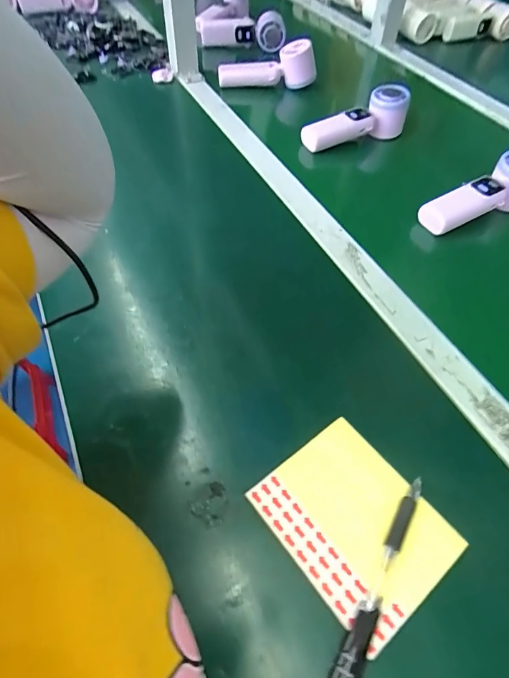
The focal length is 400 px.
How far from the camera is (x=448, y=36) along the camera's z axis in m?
0.845

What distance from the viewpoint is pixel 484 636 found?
47.8 centimetres

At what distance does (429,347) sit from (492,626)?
1.219 ft

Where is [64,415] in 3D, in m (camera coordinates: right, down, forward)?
(-0.156, 0.063, 0.329)

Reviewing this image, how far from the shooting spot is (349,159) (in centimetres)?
64.8

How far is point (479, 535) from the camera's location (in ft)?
1.717

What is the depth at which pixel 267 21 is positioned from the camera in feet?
2.330

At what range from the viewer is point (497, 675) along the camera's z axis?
456mm

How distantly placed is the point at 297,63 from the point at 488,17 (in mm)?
497

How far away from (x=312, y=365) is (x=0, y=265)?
2.734ft

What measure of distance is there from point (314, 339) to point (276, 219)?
0.303 metres

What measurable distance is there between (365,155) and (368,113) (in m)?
0.084

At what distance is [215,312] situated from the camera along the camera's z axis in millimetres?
1052

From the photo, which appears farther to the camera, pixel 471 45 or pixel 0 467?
pixel 471 45

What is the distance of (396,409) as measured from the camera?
0.747 meters

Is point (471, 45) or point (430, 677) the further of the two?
point (471, 45)

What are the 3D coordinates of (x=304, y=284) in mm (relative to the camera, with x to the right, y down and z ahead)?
(103, -113, 826)

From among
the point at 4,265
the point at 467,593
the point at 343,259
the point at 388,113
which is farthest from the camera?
the point at 388,113

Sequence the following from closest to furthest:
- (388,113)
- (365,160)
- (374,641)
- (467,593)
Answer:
(374,641)
(467,593)
(388,113)
(365,160)

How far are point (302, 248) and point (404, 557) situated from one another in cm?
58.1

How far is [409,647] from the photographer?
49.5 cm

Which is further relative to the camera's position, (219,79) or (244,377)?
(244,377)

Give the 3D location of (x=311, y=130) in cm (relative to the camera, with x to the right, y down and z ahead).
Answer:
(8.2, -29.9, 57.5)
